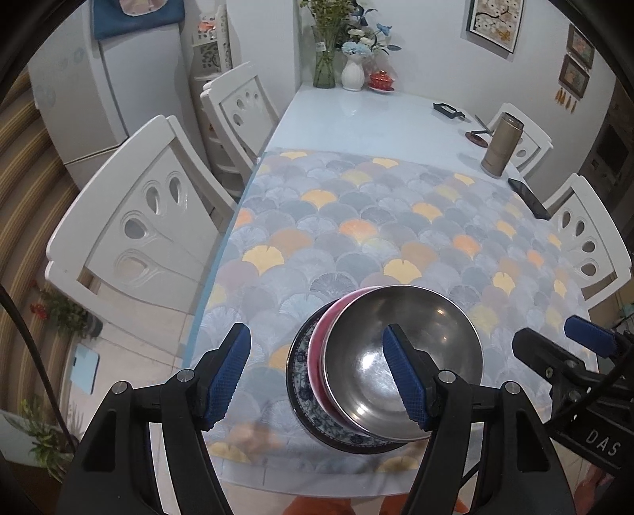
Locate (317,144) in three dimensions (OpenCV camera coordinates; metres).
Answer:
(0.008, -0.282, 0.521)

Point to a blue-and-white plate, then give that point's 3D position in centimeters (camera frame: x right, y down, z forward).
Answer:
(301, 380), at (-1.3, 11.6, 22.4)

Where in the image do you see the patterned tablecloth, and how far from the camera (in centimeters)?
(357, 222), 36.8 centimeters

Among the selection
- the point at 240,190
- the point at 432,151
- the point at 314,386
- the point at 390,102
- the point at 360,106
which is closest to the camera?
the point at 314,386

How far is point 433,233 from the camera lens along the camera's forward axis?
0.362 m

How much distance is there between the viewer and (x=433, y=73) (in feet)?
2.369

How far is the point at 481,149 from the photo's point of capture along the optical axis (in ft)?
1.942

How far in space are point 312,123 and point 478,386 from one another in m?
0.684

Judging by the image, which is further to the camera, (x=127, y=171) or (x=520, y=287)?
(x=520, y=287)

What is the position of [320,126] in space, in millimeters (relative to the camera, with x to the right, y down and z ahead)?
(17, -369, 578)

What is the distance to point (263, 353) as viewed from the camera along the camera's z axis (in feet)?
0.849

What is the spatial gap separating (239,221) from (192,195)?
161 millimetres

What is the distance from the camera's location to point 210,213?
1.756 feet

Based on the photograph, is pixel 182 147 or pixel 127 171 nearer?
pixel 127 171

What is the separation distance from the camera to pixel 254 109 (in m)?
0.637

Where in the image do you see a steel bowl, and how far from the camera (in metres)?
[443,336], 0.167 metres

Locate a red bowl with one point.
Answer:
[315,352]

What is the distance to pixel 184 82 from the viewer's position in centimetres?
77.2

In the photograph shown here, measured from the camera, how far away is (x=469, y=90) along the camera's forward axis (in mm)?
732

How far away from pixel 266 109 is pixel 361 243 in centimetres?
66.4

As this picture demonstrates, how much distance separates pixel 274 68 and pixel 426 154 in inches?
24.94
